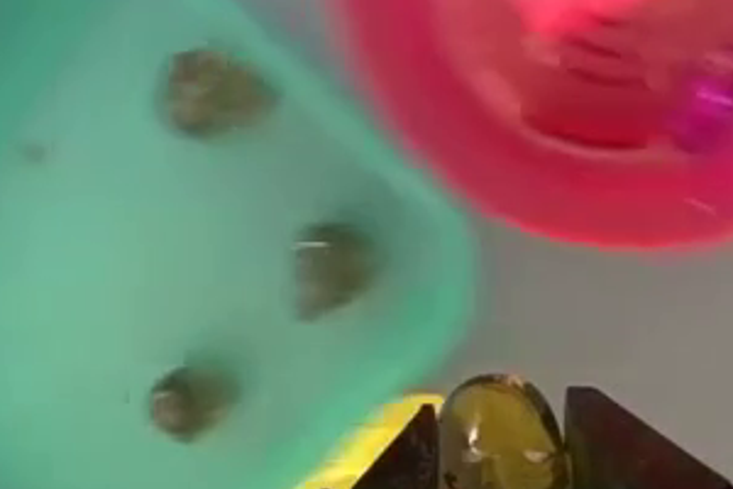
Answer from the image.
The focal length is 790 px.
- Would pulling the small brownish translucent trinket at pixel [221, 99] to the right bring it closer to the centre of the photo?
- Yes
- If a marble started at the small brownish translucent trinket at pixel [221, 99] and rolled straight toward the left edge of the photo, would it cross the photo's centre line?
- No
